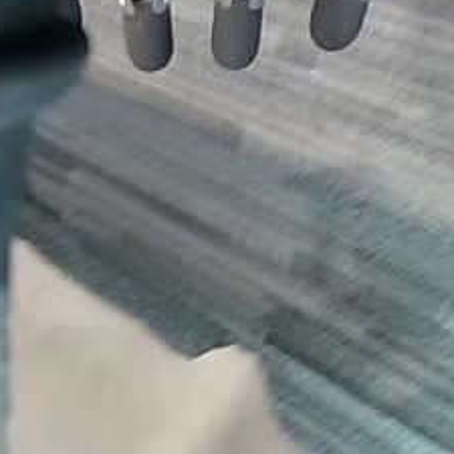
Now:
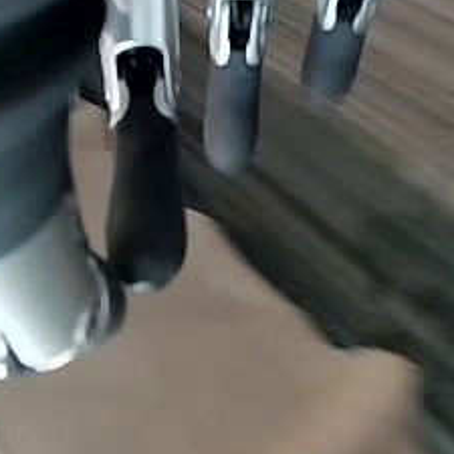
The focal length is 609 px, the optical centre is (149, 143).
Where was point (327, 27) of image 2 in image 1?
on the gripper
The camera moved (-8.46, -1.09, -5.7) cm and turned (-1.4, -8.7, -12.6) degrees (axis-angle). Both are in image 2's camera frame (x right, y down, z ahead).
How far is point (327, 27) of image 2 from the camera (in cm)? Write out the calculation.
Match in image 1: it moves with the camera, so can't triangulate
Depth by eye ≈ 14.7 cm
